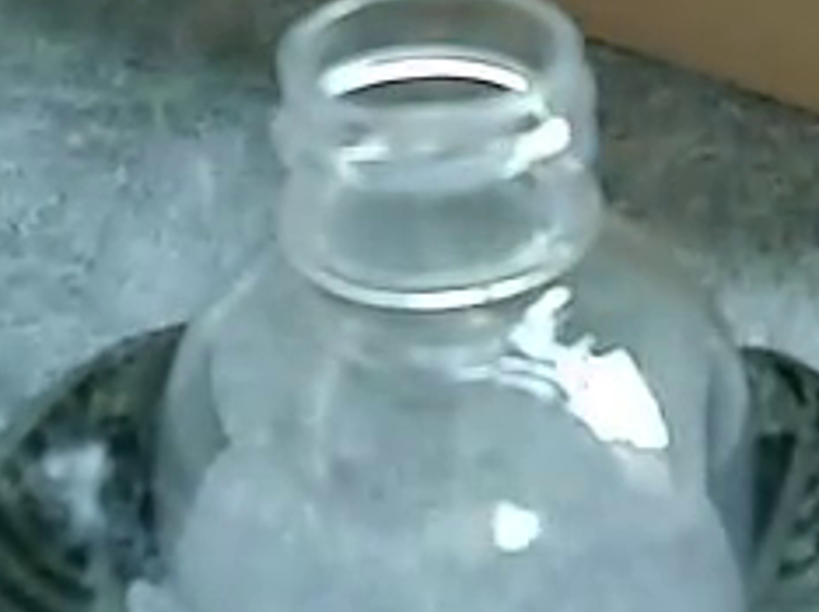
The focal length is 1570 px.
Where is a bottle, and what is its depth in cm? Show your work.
Position in the image: (453, 501)
Edges: (159, 451), (747, 451)
Apparent size = 747 − 159 = 588 px
Real size ≈ 4.1 cm
Depth = focal length × real size ÷ apparent size = 1570 × 4.1 ÷ 588 = 10.9 cm
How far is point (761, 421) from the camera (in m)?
0.113
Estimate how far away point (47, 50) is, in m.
0.206
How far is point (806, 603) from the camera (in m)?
0.096
